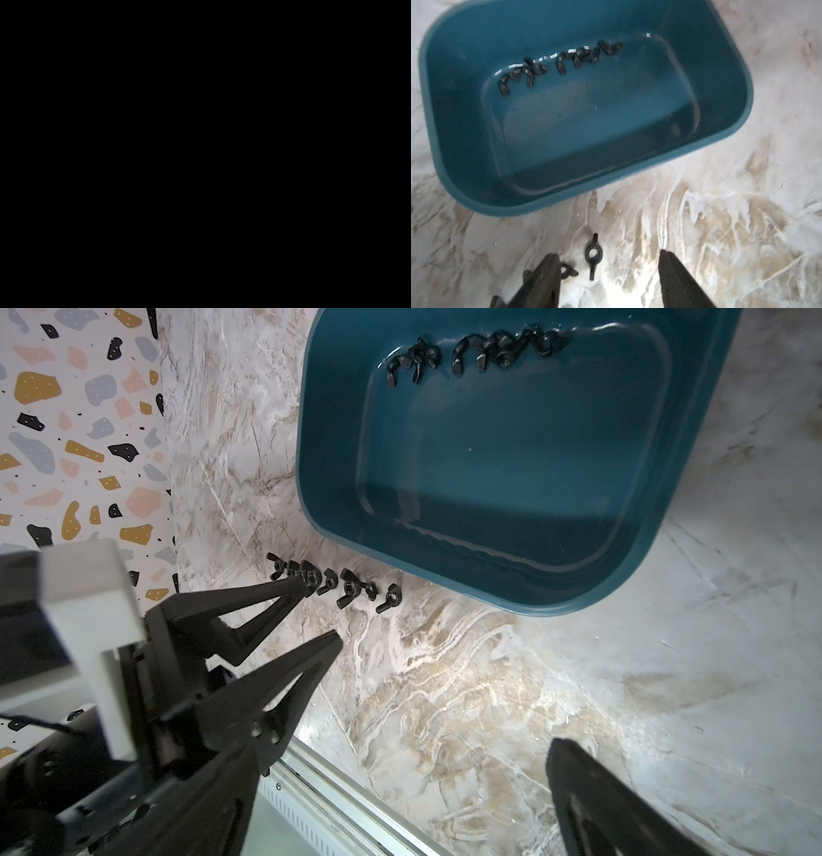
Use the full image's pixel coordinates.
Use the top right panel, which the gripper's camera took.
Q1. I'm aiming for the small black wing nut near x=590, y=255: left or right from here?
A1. The small black wing nut near x=590, y=255 lies to the gripper's left.

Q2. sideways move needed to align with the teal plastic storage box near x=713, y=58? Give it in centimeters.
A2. The lateral move that lines the hand up with the teal plastic storage box near x=713, y=58 is 9.5 centimeters to the right.

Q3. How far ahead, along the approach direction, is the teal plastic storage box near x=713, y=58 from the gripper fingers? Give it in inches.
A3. Looking down the gripper's axis, the fingertips are behind the teal plastic storage box near x=713, y=58 by 5.4 inches.

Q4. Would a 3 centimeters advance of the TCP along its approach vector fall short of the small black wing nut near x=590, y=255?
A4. Yes.

